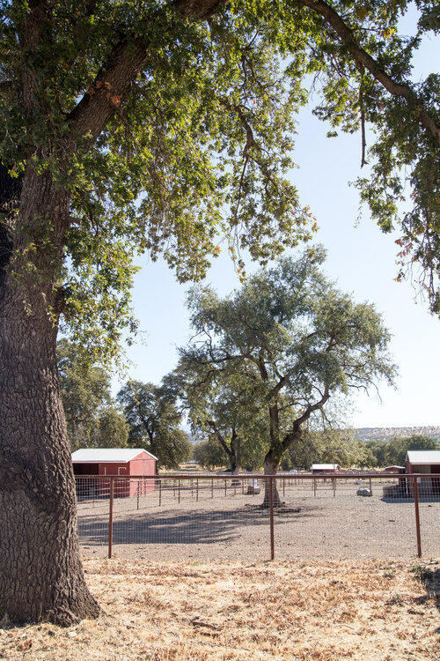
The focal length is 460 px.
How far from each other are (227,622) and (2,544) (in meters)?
2.25

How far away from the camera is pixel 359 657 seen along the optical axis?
365cm

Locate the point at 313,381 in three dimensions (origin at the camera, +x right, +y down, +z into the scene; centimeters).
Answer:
(390, 210, 1931)

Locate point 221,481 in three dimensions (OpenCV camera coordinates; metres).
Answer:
(0.10, 11.19, 34.44)

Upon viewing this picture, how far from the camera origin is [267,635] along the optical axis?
13.5ft

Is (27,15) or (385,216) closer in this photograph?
(27,15)

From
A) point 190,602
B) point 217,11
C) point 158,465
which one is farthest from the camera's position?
point 158,465

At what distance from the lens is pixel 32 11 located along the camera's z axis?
515cm

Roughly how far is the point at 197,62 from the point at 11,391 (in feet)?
17.2

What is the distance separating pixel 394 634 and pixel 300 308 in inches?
689

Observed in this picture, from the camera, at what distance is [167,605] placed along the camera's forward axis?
4.93m

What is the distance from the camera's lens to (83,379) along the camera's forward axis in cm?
3919

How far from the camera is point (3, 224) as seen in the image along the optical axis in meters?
5.03

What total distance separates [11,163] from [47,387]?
8.09ft

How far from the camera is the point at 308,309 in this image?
69.1 feet

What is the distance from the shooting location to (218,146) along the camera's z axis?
8.29 metres

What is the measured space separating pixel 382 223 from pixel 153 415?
46800 millimetres

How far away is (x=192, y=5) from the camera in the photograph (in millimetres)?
5602

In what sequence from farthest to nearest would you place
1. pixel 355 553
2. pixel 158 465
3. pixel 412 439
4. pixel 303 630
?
pixel 412 439
pixel 158 465
pixel 355 553
pixel 303 630

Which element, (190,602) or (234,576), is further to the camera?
(234,576)

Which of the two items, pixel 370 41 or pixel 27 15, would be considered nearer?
pixel 27 15

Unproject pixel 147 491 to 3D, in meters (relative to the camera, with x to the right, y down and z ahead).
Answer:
(-4.33, 9.59, 27.73)

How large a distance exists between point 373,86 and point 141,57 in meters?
3.19
